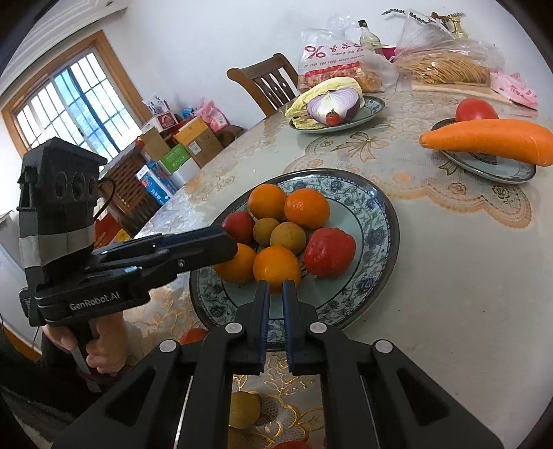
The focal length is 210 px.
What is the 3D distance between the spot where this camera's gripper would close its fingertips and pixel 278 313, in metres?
0.019

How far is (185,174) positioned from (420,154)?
5.373 ft

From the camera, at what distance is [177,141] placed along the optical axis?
1521mm

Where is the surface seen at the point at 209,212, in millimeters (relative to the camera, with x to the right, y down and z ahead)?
(-93, -27, 282)

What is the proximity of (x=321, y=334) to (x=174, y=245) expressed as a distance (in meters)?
0.098

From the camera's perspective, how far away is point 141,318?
19.5cm

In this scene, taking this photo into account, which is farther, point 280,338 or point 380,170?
point 380,170

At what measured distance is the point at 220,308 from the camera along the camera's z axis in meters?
0.151

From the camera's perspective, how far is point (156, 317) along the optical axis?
0.612 feet

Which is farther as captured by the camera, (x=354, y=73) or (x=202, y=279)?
(x=354, y=73)

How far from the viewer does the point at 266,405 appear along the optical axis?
9.8 cm

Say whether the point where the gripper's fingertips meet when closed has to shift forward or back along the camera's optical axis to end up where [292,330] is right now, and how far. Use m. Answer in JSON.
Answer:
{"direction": "back", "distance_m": 0.050}

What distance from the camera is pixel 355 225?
0.518 feet

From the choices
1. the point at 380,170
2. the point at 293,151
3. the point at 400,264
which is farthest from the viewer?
the point at 293,151

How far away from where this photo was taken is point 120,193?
1498mm

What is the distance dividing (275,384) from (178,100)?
230.8 cm

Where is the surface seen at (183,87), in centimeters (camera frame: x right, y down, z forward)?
(-86.8, -133.9, 148.9)

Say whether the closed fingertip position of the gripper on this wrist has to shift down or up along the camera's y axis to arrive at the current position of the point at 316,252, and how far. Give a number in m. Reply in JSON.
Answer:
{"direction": "up", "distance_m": 0.024}

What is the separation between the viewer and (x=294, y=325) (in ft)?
0.270

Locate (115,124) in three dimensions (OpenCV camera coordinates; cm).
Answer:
(-166.4, -110.5, 150.5)

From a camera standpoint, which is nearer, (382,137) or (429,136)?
(429,136)

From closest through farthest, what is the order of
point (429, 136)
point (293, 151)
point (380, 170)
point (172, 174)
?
1. point (429, 136)
2. point (380, 170)
3. point (293, 151)
4. point (172, 174)

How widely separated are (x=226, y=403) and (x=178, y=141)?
1.822m

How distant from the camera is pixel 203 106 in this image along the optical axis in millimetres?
1532

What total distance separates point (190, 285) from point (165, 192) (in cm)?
145.1

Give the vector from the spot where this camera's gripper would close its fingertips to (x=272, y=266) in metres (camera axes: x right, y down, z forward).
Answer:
(-0.004, -0.015, 0.001)

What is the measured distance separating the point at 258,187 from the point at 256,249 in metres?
0.055
